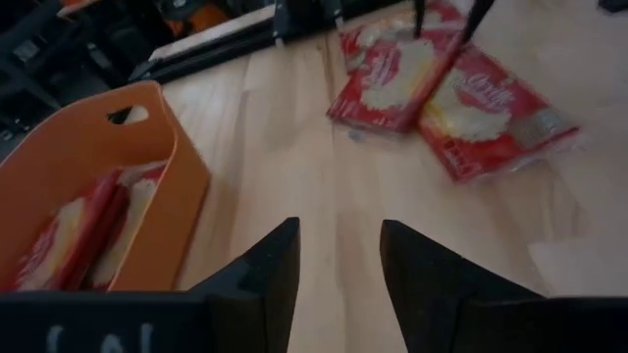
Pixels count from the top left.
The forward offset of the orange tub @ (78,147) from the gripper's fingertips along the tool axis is 27.1 cm.
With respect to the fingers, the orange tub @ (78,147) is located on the left.
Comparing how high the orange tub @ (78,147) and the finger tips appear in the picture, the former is higher.
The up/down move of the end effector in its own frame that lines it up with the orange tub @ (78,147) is 3.7 cm down.
